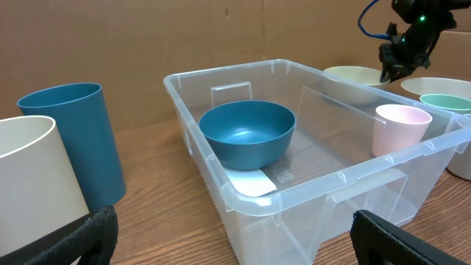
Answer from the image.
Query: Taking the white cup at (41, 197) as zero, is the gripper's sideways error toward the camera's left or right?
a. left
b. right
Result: b
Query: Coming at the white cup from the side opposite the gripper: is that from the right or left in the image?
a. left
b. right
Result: a
